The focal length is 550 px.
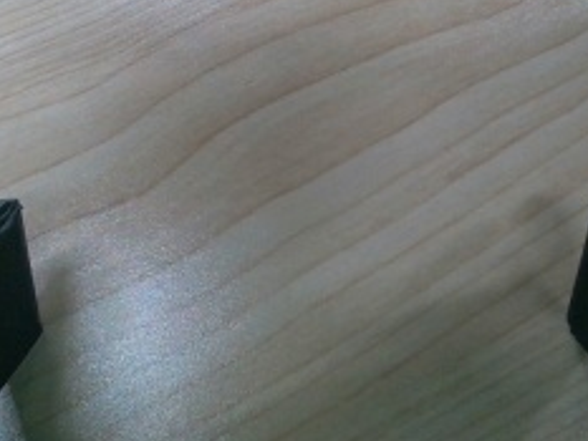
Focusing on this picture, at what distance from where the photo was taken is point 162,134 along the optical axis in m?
0.112

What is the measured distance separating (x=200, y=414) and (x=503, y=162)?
0.078 meters

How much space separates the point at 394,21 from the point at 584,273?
0.232ft

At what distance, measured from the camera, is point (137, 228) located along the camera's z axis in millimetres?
104

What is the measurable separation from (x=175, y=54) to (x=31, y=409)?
0.077 meters

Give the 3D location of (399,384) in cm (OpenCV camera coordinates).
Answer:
(1.8, 2.9, 9.7)

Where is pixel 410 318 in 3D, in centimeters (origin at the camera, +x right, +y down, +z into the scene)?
(2.1, 1.8, 10.1)

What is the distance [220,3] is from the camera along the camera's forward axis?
0.126m

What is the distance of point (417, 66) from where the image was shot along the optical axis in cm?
12.3

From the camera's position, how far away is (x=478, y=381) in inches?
3.85

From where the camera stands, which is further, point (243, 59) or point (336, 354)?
point (243, 59)

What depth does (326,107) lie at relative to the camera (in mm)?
117

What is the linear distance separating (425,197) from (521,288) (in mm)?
25

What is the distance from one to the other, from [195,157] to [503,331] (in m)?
0.068

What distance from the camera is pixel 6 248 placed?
0.074 m

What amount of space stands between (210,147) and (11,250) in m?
0.047

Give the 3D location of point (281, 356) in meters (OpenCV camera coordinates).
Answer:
(-0.002, 0.024, 0.097)

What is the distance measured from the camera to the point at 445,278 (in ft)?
0.343

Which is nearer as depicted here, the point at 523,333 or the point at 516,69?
the point at 523,333

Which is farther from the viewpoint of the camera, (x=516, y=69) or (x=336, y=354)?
(x=516, y=69)

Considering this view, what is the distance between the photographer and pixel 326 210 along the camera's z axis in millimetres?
108
